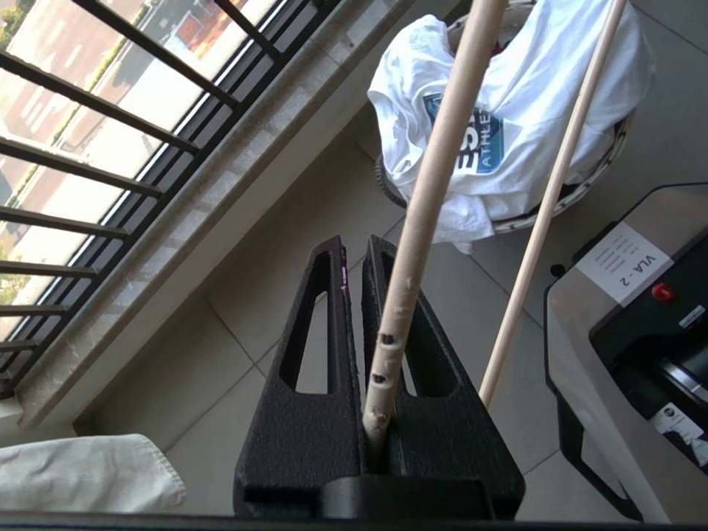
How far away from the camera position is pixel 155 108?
2.974ft

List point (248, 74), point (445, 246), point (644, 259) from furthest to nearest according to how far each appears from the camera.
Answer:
1. point (445, 246)
2. point (248, 74)
3. point (644, 259)

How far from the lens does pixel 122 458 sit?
822mm

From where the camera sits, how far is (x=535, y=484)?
3.644 ft

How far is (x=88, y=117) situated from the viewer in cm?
80.4

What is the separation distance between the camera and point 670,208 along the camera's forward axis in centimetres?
82.2

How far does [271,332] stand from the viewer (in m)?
1.323

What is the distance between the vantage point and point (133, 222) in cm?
106.9

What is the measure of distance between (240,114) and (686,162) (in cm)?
93.0

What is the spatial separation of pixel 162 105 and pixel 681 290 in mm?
970

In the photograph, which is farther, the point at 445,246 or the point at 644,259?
the point at 445,246

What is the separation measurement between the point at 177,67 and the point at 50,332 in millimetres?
756

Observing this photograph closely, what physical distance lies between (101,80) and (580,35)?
745mm

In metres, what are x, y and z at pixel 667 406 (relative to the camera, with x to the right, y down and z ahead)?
(0.522, 0.237, 0.849)

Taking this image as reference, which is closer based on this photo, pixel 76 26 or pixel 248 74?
pixel 76 26

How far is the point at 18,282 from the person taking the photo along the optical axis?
1.017 meters

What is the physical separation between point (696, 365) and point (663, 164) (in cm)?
43.7

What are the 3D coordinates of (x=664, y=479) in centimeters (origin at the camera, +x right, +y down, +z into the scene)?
(49.1, 34.1, 80.4)

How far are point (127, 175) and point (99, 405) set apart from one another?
872 millimetres

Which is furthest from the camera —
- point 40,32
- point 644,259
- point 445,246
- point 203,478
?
point 203,478

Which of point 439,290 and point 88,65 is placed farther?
point 439,290

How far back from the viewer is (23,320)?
1152 millimetres

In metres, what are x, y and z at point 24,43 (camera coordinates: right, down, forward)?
(-0.461, -0.311, 0.634)
